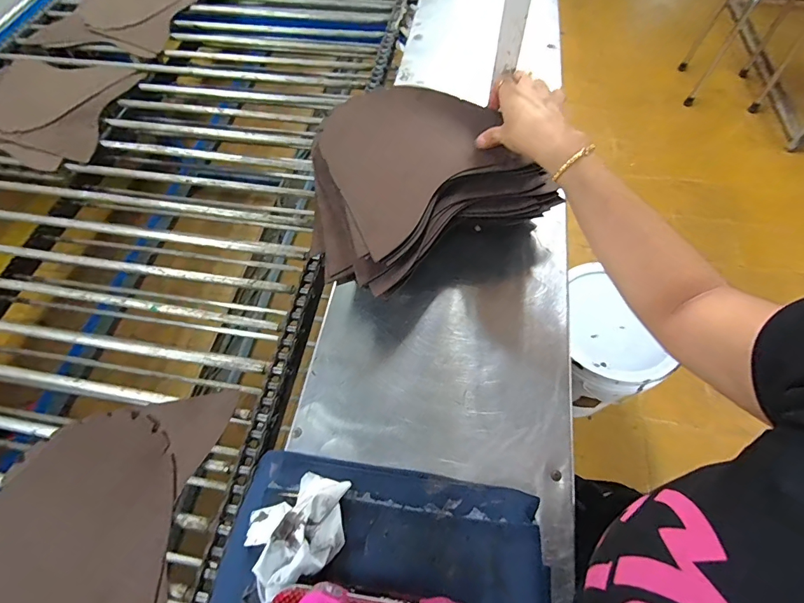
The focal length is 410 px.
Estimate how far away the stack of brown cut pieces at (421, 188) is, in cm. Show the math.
Opposite edges: (325, 282), (545, 172)
Real size ≈ 30.4 cm
Apparent size = √((545 − 325)² + (282 − 172)²) = 246 px
Depth = focal length × real size / apparent size = 410 × 30.4 / 246 = 50.7 cm
